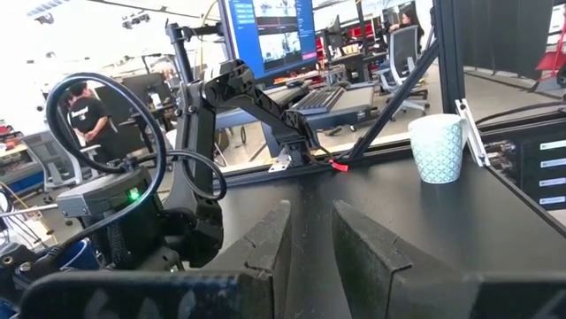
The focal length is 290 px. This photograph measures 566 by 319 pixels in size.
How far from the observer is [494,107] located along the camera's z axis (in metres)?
3.11

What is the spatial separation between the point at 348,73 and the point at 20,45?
4850mm

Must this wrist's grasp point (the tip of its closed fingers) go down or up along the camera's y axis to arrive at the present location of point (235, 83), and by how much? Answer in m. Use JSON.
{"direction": "up", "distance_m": 0.140}

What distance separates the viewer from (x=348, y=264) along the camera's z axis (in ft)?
0.29

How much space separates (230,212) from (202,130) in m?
0.28

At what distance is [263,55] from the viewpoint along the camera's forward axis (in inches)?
41.49

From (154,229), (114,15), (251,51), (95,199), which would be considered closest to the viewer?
(95,199)

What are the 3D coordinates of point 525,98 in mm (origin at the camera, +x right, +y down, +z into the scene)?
(2633, -692, 3104)

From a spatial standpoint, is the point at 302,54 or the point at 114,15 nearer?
the point at 302,54

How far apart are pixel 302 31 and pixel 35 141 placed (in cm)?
391.9

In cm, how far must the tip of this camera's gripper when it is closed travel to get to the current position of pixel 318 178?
56.0

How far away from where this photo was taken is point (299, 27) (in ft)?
4.19

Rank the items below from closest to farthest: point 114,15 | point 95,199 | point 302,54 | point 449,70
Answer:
point 95,199 → point 449,70 → point 302,54 → point 114,15

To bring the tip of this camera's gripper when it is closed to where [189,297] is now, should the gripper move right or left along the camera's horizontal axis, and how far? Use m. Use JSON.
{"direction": "left", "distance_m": 0.022}

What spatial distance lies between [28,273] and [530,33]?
4.43 metres

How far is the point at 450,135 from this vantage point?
46.0 cm

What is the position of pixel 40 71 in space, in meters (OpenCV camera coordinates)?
(-3.833, -1.415, 4.426)

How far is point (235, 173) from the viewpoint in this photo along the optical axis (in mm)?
823

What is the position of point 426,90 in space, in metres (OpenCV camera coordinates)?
(2.072, -1.044, 4.181)

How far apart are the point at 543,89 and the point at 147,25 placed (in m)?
5.49

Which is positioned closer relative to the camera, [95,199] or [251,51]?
[95,199]

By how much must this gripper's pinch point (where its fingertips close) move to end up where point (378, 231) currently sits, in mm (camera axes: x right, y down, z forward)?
(15, 0, -32)

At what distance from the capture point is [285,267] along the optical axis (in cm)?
8.8

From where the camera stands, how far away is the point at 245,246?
0.226ft

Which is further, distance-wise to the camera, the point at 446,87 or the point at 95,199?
the point at 446,87

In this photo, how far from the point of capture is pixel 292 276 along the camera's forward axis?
38.4 centimetres

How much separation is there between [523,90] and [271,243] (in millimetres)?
4372
